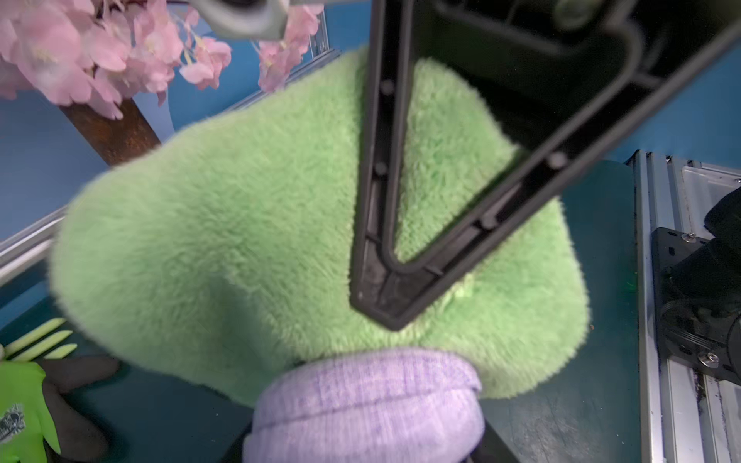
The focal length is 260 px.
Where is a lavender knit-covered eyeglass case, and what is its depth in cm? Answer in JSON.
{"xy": [365, 408], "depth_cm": 5.7}
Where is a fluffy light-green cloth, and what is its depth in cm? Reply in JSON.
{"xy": [224, 240], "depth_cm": 6.2}
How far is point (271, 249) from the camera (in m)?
0.062
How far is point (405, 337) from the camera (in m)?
0.066
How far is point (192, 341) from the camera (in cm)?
7.1
